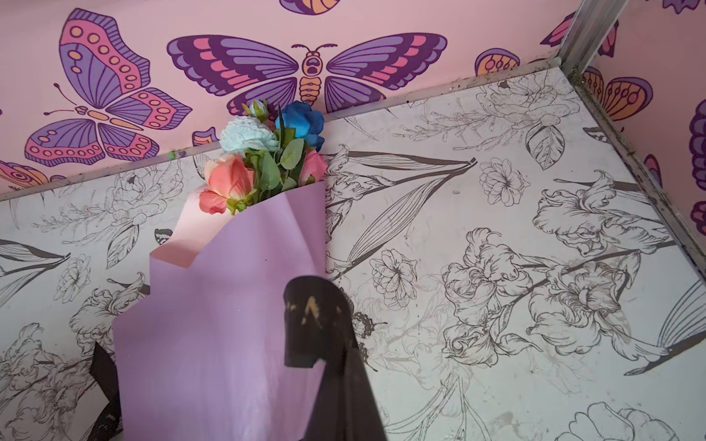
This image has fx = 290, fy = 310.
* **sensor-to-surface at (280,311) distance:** 11.5 in
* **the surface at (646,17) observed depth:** 14.0 in
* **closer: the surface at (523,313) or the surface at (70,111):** the surface at (523,313)
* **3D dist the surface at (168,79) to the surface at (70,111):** 6.5 in
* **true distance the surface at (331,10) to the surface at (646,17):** 15.1 in
